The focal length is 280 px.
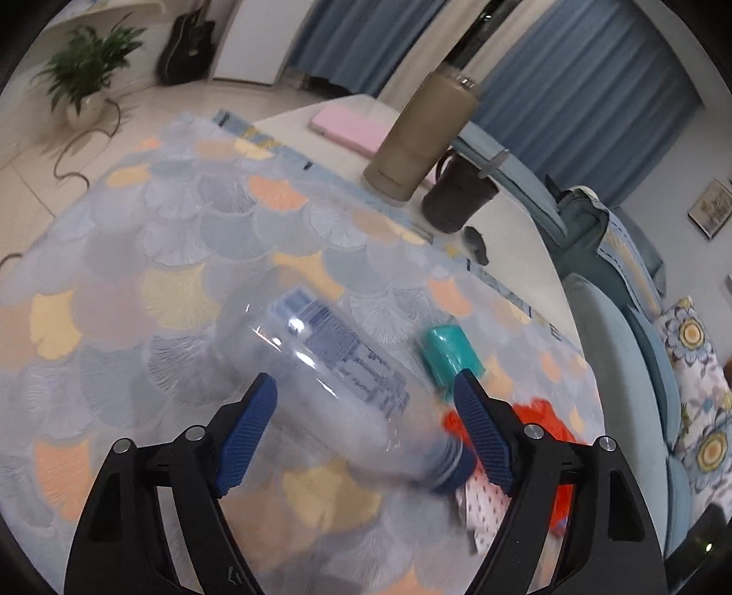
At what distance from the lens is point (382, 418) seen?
0.121m

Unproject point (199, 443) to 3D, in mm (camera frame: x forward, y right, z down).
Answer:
(64, -49, 41)

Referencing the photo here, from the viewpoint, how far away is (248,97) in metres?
1.190

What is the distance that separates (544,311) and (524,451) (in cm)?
42.2

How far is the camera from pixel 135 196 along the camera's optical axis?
0.157m

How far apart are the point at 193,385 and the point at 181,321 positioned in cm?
3.9

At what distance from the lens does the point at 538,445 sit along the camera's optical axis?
6.3cm

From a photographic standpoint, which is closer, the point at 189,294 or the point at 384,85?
the point at 189,294

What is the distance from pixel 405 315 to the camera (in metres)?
0.230

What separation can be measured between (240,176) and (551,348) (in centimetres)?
44.6

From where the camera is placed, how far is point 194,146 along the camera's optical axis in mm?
216

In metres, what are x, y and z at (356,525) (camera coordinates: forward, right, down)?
(0.121, -0.006, 0.124)

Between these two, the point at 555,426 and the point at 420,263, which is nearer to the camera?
the point at 555,426

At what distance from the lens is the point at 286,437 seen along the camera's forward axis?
0.134m

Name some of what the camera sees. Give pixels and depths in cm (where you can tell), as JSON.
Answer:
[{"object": "clear bottle", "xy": [330, 389]}, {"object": "patterned tablecloth", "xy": [183, 238], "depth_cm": 16.4}]

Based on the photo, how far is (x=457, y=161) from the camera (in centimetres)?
30.5

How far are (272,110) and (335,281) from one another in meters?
1.505
